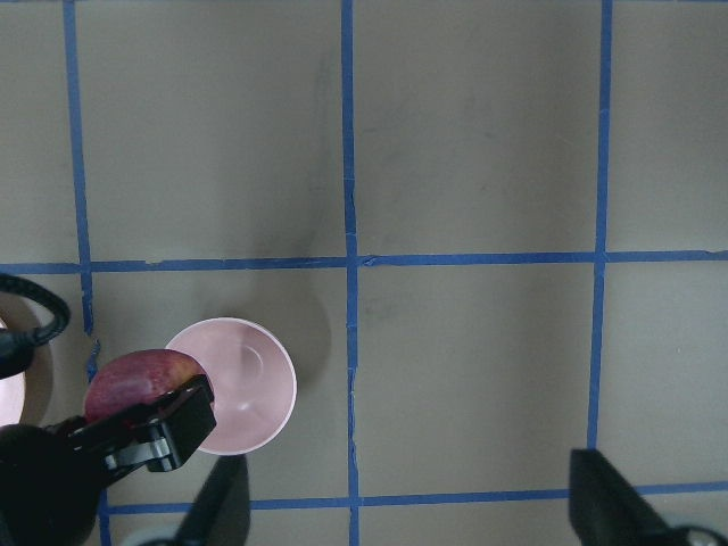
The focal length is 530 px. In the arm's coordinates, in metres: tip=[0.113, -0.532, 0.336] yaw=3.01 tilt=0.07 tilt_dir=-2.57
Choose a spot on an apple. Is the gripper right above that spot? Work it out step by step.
Apple: pixel (134, 378)
Spot straight below the gripper: (363, 314)
Offset right in the picture ≈ -0.141 m
Offset up in the picture ≈ -0.009 m
Picture right, in the arm's axes = (cos(yaw), sin(yaw)) = (cos(3.01), sin(3.01)) = (-0.991, 0.131)
Picture up, in the arm's axes = (-sin(yaw), cos(yaw)) = (-0.131, -0.991)
Move = offset right × picture right + offset up × picture up = -0.141 × (-0.991, 0.131) + (-0.009) × (-0.131, -0.991) = (0.141, -0.010) m
Target = tip + move = (0.113, -0.532) + (0.141, -0.010) = (0.254, -0.542) m
Distance to move = √(0.141² + (-0.010)²) = 0.141 m
Lined up (within 0.02 m)? 0.141 ≥ 0.02, so no
